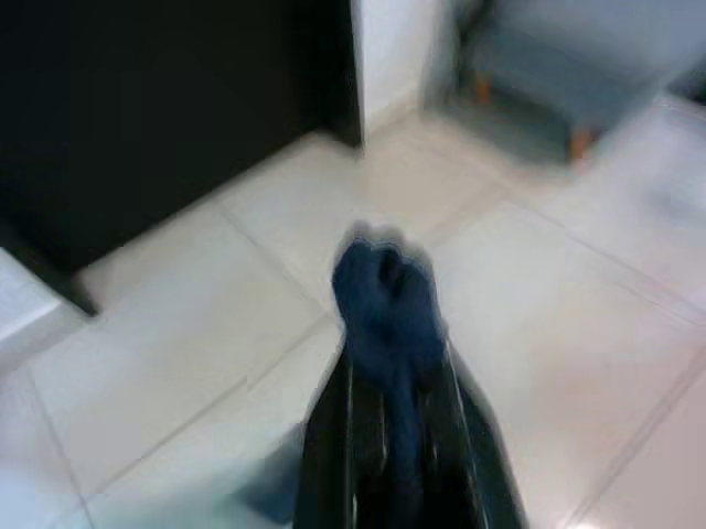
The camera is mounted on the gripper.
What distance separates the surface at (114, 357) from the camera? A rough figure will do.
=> 36 inches
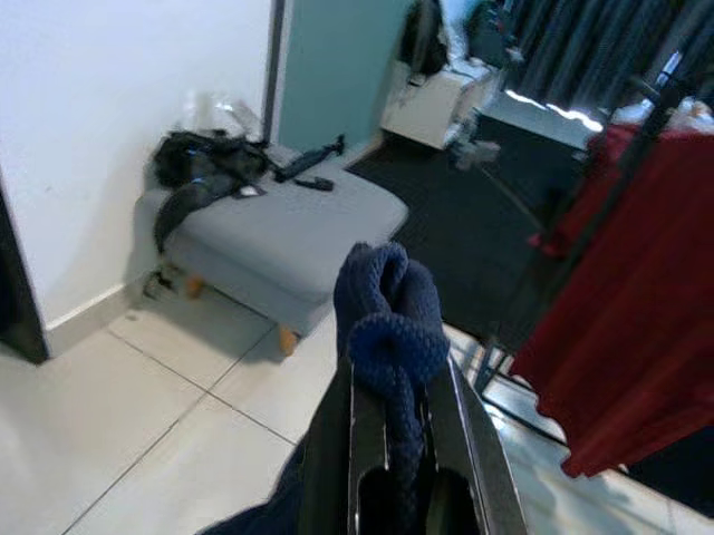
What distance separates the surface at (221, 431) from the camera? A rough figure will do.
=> 39 inches
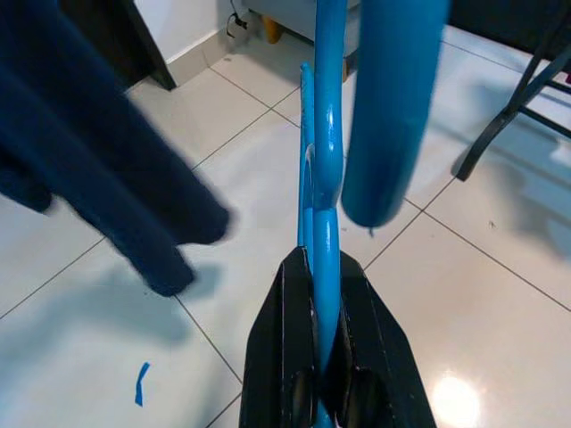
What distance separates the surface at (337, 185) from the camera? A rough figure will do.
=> 3 inches
